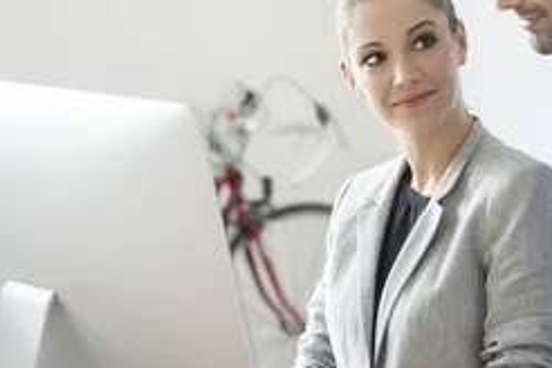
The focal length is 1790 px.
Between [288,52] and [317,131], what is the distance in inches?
8.4

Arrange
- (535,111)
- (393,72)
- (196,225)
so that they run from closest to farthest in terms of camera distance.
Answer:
(196,225)
(393,72)
(535,111)

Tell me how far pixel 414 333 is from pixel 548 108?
6.33 ft

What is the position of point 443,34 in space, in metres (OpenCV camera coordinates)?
(0.21, -0.19, 2.29)

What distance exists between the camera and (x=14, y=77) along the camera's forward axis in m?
4.08

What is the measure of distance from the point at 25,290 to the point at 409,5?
664mm

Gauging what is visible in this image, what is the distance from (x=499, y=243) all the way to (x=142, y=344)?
578 mm

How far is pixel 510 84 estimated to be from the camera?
417cm

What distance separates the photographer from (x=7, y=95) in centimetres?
185

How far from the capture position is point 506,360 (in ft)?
7.00

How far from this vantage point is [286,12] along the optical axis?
4514 millimetres

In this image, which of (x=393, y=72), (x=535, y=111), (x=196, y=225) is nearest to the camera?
(x=196, y=225)

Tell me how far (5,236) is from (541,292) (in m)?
0.65

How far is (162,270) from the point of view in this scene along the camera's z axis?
1.68 m

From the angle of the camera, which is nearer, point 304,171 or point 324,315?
point 324,315

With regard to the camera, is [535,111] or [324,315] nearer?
[324,315]

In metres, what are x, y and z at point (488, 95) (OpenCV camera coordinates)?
(0.50, -0.21, 4.24)

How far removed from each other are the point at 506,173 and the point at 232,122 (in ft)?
7.38

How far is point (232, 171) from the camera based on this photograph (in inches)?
173

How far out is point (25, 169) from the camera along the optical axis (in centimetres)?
184

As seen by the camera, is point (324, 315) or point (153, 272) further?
point (324, 315)

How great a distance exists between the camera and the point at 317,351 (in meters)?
2.42

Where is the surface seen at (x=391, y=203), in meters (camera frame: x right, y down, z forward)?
(0.15, 0.02, 2.35)
